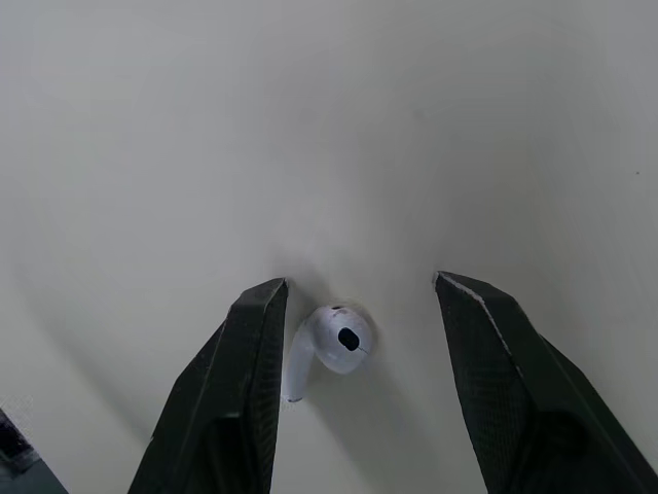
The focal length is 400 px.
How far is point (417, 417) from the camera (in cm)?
10.5
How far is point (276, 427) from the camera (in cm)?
8.5
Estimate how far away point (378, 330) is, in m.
0.103
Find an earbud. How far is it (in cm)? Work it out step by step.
Pixel: (333, 342)
Edges: (304, 319), (333, 372)
Apparent size = √((333 - 304)² + (372 - 319)²) = 60 px
Real size ≈ 1.6 cm
Distance = focal length × real size / apparent size = 400 × 1.6 / 60 = 10.7 cm
